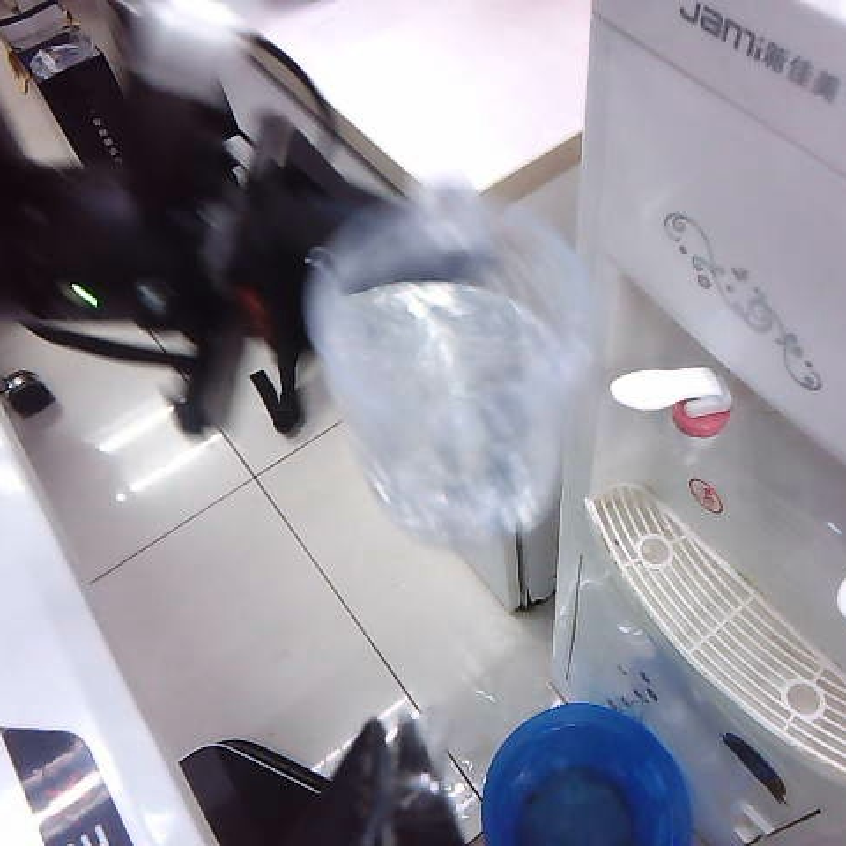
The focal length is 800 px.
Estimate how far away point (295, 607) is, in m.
1.197
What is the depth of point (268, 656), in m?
1.159
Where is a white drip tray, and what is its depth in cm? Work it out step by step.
Location: (723, 626)
Opposite edges: (704, 673), (769, 604)
Size in pixels = sqrt((769 - 704)^2 + (673 - 604)^2) = 95 px
Real size: about 6.0 cm
Depth = focal length * real size / size in pixels = 800 * 6.0 / 95 = 50.5 cm
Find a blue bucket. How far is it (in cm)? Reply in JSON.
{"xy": [582, 776], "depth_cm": 87.2}
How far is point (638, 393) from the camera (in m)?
0.334
